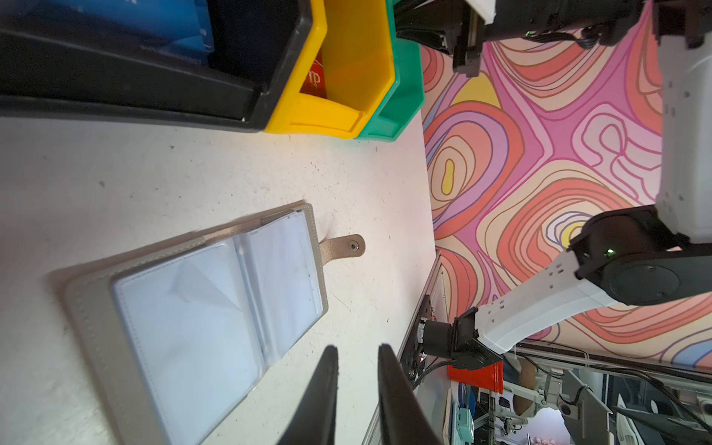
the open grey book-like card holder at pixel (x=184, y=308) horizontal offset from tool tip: Left by 9.3 cm
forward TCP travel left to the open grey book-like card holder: 4.0 cm
